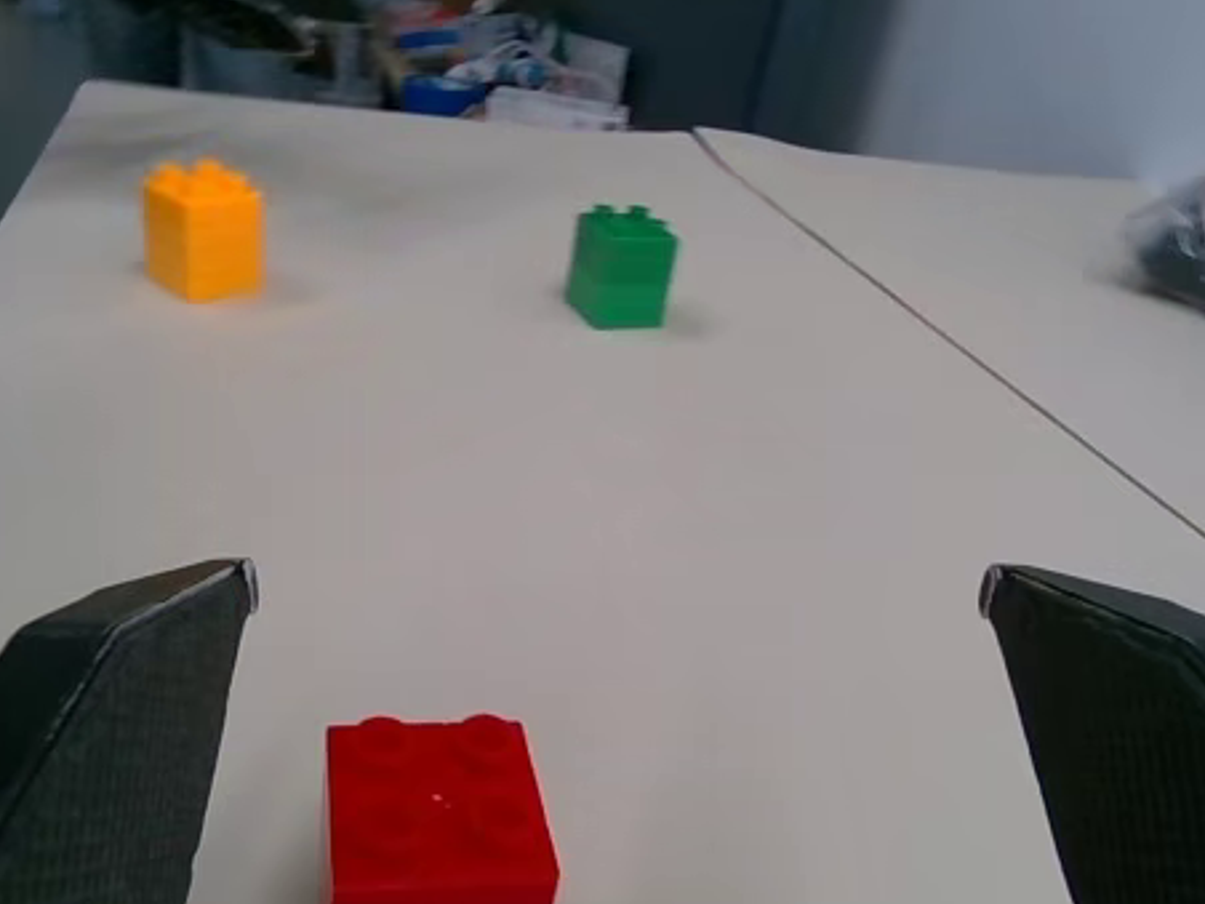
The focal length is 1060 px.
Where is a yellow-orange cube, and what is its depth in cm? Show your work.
Location: (201, 209)
Endpoints: (202, 161), (202, 300)
Size in the image = 300 - 161 = 139 px
Physical size ≈ 4.8 cm
Depth = focal length · physical size / size in the image = 1060 · 4.8 / 139 = 36.6 cm
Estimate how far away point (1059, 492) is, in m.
0.349
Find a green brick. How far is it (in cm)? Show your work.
Location: (627, 249)
Endpoints: (613, 326), (632, 208)
Size in the image = √((632 - 613)² + (326 - 208)²) = 120 px
Physical size ≈ 4.7 cm
Depth = focal length · physical size / size in the image = 1060 · 4.7 / 120 = 41.5 cm
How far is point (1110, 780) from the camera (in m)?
0.080
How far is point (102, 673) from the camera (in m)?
0.069
